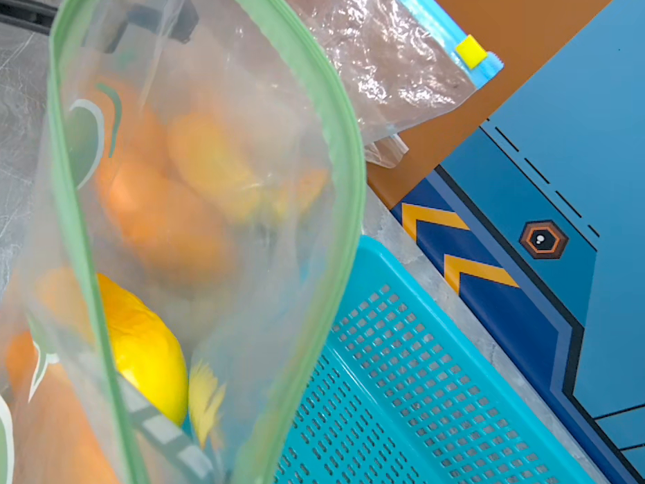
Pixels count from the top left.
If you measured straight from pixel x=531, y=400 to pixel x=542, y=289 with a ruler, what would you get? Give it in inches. 4.8 inches
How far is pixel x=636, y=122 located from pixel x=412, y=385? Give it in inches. 12.2 inches
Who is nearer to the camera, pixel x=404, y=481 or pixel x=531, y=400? pixel x=404, y=481
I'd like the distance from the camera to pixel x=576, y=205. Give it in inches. 22.1 inches
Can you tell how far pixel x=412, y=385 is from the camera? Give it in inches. 18.2 inches
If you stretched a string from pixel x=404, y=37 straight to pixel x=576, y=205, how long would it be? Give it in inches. 14.5 inches
